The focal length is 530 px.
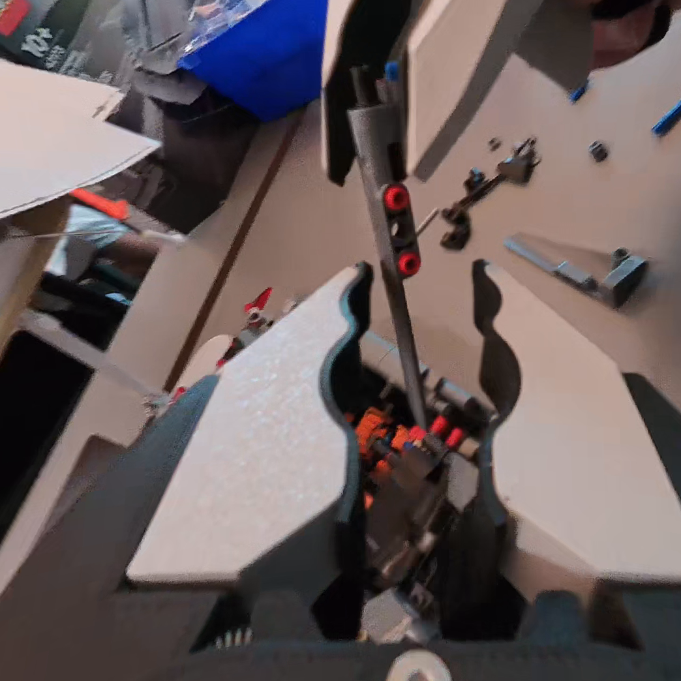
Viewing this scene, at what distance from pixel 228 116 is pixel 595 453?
60.3 centimetres

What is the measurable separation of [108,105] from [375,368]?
27.3 cm

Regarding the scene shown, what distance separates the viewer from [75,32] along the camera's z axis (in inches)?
19.40

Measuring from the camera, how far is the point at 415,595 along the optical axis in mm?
198

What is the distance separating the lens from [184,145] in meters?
0.56

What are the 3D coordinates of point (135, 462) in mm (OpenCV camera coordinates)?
(-28, 17, 84)

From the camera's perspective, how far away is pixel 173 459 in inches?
3.26

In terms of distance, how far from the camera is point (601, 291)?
22.6 cm

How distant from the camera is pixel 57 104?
37.7 centimetres

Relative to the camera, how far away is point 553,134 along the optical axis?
301mm

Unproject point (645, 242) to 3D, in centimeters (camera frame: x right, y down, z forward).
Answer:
(14.9, -4.8, 23.2)

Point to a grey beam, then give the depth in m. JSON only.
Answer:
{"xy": [576, 271], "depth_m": 0.243}

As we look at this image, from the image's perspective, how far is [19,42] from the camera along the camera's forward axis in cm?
46.4
